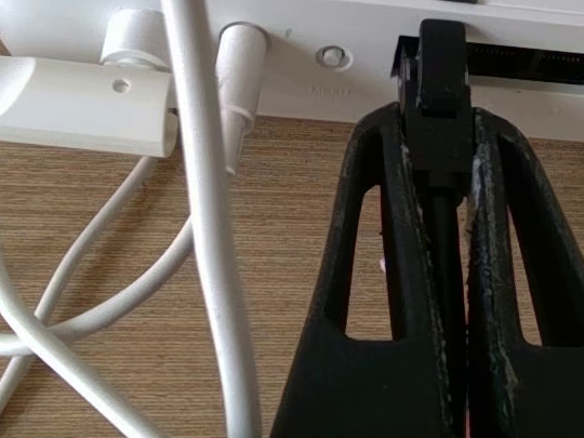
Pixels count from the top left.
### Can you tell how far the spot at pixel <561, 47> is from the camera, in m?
I'd say 0.114 m.

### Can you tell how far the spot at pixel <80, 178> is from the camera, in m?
I'd say 0.157 m.

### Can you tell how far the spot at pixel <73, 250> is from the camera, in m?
I'd say 0.149 m.

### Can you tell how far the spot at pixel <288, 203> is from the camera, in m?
I'd say 0.155 m.

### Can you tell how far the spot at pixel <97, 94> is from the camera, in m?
I'd say 0.104 m.

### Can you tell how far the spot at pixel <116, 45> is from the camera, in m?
I'd say 0.114 m.

